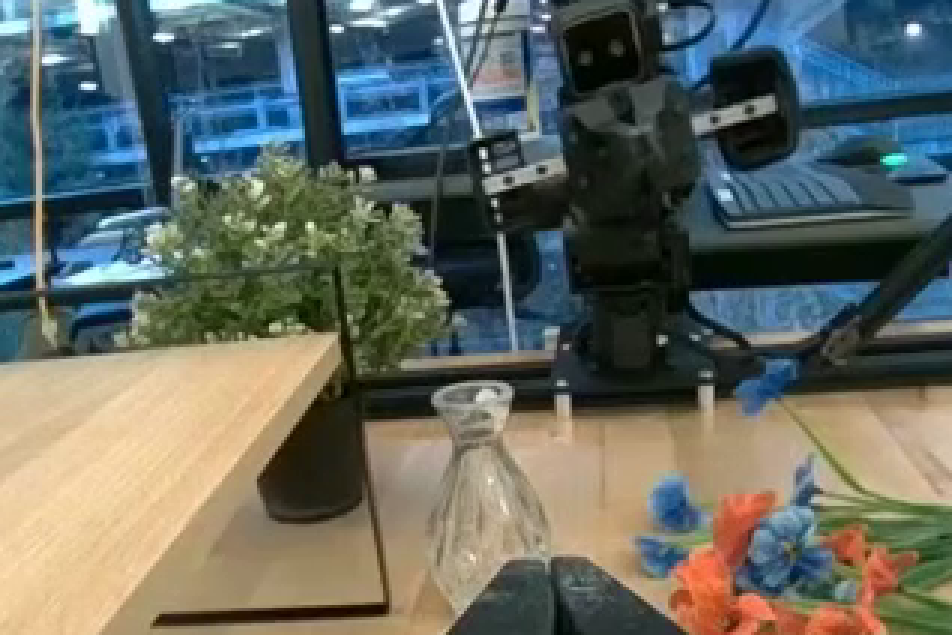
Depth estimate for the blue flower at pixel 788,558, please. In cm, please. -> Approx. 41.1 centimeters
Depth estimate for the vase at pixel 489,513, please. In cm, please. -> Approx. 45.9 centimeters
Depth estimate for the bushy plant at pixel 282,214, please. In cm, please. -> Approx. 54.7 centimeters
